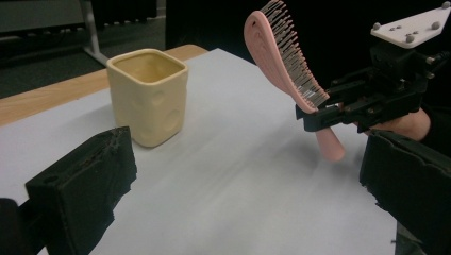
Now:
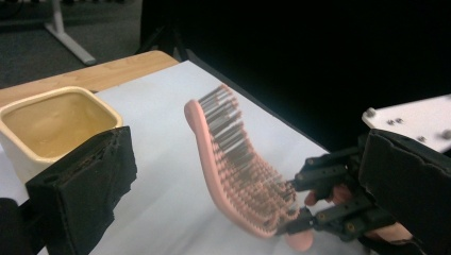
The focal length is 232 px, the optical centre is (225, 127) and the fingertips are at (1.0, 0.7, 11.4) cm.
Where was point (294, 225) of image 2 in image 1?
[326, 117]
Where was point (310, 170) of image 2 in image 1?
[335, 86]
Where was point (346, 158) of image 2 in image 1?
[363, 75]
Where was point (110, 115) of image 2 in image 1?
[178, 64]
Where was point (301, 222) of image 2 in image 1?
[331, 114]
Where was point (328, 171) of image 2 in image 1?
[350, 84]
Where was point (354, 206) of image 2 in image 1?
[372, 100]
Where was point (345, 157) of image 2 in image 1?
[363, 74]
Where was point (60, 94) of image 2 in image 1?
[140, 54]
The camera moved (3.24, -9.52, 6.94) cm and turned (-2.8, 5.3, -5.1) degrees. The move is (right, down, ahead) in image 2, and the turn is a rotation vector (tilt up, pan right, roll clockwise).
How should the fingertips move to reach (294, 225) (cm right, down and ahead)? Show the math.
In image 1: (326, 117)
Lens distortion: small
Without the rotation = (326, 117) rotated by (2.8, -5.3, 5.1) degrees = (303, 114)
Shift in y = 114 - 225 = -111 px
Pixels from centre = 114 - 127 = -13 px
Depth = (focal length * move down - pixels from centre * move ahead) / shift = (232 * (-9.52) - (-13) * 6.94) / (-111) = (-2208.64 - (-90.22)) / (-111) = -2118.42 / (-111) = 19.1 cm
Right of the camera = (x - centre x) * depth / focal length = (294 - 225) * 19.1 / 232 = 5.7 cm
Down from the camera = (y - centre y) * depth / focal length = (225 - 127) * 19.1 / 232 = 8.1 cm
From the fingertips = (right, down, depth) - fingertips = (5.7, 8.1, 19.1) - (1.0, 0.7, 11.4) = (4.7, 7.4, 7.7) cm
Between the fingers? no
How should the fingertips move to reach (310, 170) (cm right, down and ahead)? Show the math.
In image 1: (335, 86)
Lens distortion: small
Without the rotation = (335, 86) rotated by (2.8, -5.3, 5.1) degrees = (314, 85)
Shift in y = 85 - 170 = -85 px
Pixels from centre = 85 - 127 = -42 px
Depth = (focal length * move down - pixels from centre * move ahead) / shift = (232 * (-9.52) - (-42) * 6.94) / (-85) = (-2208.64 - (-291.48)) / (-85) = -1917.16 / (-85) = 22.6 cm
Right of the camera = (x - centre x) * depth / focal length = (310 - 225) * 22.6 / 232 = 8.3 cm
Down from the camera = (y - centre y) * depth / focal length = (170 - 127) * 22.6 / 232 = 4.2 cm
From the fingertips = (right, down, depth) - fingertips = (8.3, 4.2, 22.6) - (1.0, 0.7, 11.4) = (7.3, 3.5, 11.2) cm
Between the fingers? no
